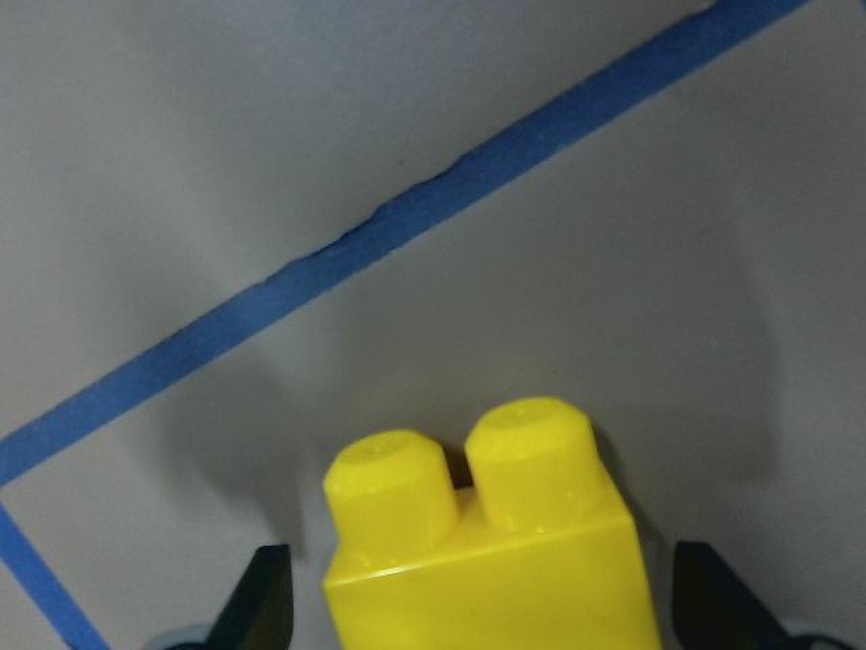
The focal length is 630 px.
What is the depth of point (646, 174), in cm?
13.6
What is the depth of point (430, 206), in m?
0.139
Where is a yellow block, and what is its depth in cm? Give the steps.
Location: (521, 561)
Opposite edges: (336, 524), (632, 524)
Size in the image = 632 - 336 = 296 px
Actual size: about 5.8 cm
Depth = focal length * actual size / size in the image = 630 * 5.8 / 296 = 12.3 cm
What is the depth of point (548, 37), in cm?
13.1
